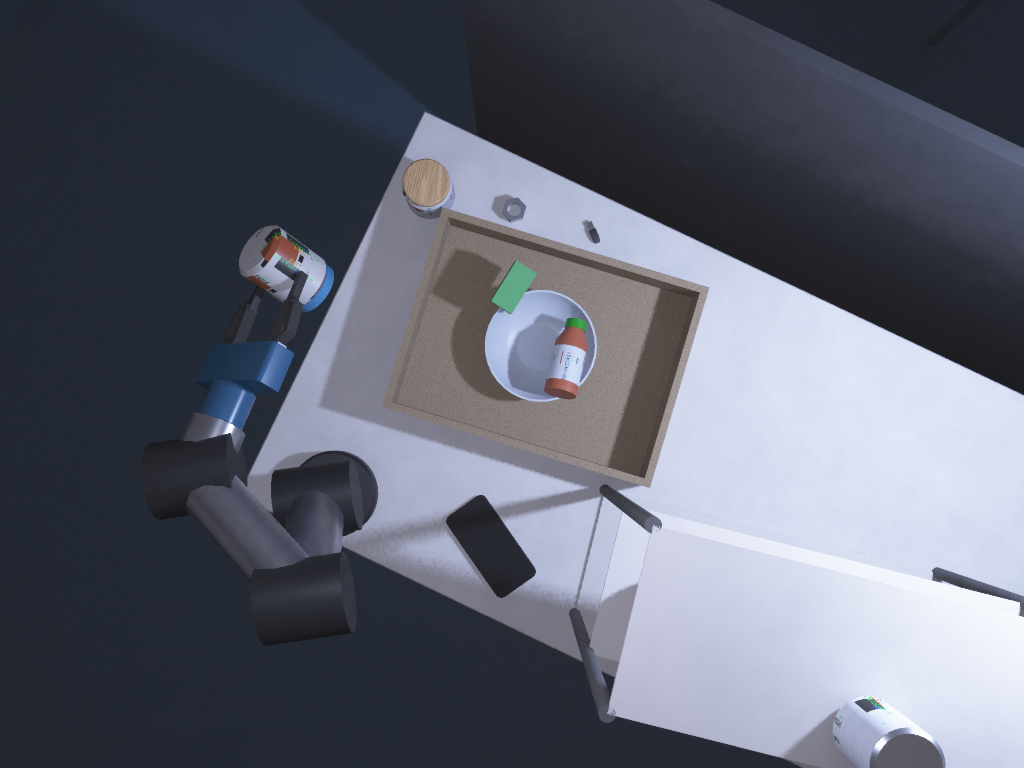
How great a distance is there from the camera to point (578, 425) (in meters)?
1.681

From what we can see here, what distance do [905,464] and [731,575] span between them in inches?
27.31

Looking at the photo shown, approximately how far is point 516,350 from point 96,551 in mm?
1324

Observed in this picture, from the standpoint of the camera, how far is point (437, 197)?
160.0 centimetres

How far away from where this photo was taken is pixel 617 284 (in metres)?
1.688

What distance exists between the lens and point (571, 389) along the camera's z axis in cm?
159.4

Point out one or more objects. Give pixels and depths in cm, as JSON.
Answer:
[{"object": "nut", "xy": [519, 204], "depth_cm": 167.9}, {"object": "bowl", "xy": [533, 342], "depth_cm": 168.1}]

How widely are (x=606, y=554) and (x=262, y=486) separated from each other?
522mm

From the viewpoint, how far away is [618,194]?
92.06 inches

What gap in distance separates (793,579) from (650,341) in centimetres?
64.2

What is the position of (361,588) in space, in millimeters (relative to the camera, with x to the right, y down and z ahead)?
(-336, 456, 2513)

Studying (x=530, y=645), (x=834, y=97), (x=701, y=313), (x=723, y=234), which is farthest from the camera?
(x=530, y=645)

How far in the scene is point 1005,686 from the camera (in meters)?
1.097

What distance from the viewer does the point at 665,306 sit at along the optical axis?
168.7 cm

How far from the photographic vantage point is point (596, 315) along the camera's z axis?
1687 mm

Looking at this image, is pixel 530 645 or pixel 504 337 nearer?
pixel 504 337

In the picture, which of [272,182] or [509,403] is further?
[272,182]

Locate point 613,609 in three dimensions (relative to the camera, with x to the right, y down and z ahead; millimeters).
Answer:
(125, 277, 1384)
